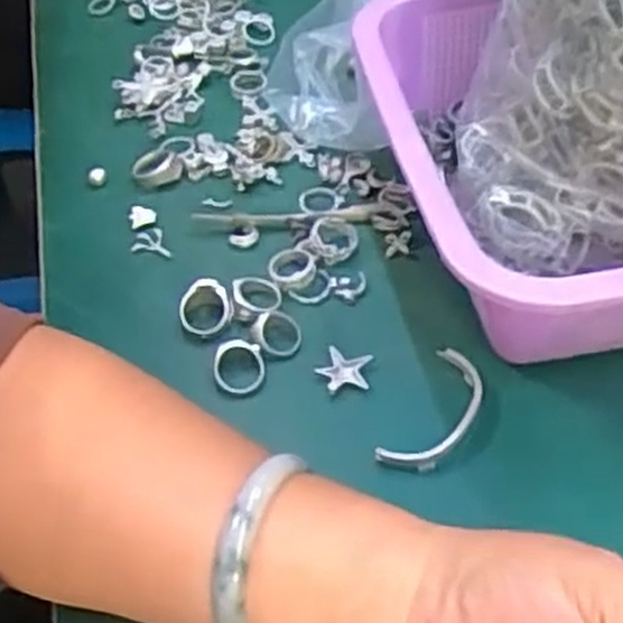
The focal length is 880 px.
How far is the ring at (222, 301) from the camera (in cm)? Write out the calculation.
Edge pixels: (205, 278), (205, 338)
Physical size: about 2.9 cm
Size in pixels = 338 - 278 = 60 px
Depth = focal length * physical size / size in pixels = 880 * 2.9 / 60 = 42.5 cm
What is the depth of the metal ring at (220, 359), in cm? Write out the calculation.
Edge pixels: (239, 339), (239, 396)
Physical size: about 2.6 cm
Size in pixels = 396 - 339 = 57 px
Depth = focal length * physical size / size in pixels = 880 * 2.6 / 57 = 40.1 cm
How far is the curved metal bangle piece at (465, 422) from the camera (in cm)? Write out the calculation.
Edge pixels: (464, 355), (394, 466)
Physical size: about 5.5 cm
Size in pixels = sqrt((464 - 394)^2 + (466 - 355)^2) = 131 px
Depth = focal length * physical size / size in pixels = 880 * 5.5 / 131 = 36.9 cm
